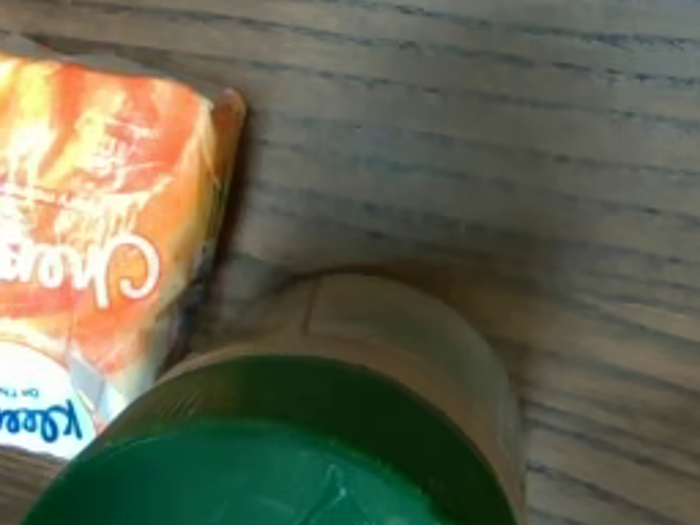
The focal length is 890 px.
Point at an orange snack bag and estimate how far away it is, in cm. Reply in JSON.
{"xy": [88, 146], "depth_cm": 15.4}
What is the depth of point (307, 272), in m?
0.182
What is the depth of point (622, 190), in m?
0.170
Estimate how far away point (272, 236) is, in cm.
18.2
